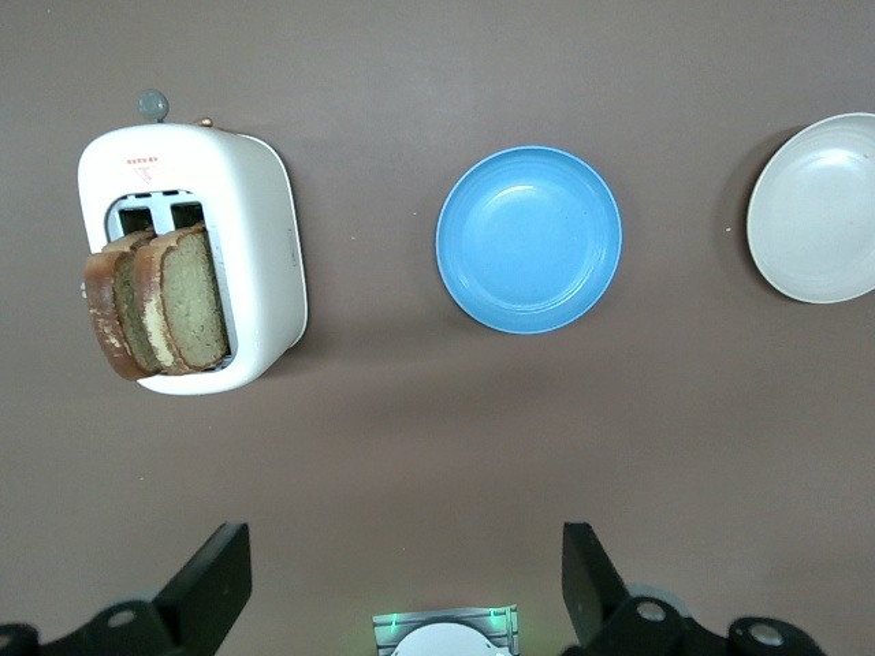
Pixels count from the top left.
(1) State the position of the toaster relative to the fingertips of the gripper as x, y, z values in cm, with the camera axes being x right, y up, z backward.
Solution: (-20.4, 18.4, -24.5)
(2) vector from the fingertips to the toast slice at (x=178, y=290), camera axes (x right, y up, z backward), in cm?
Solution: (-18.5, 9.4, -22.7)
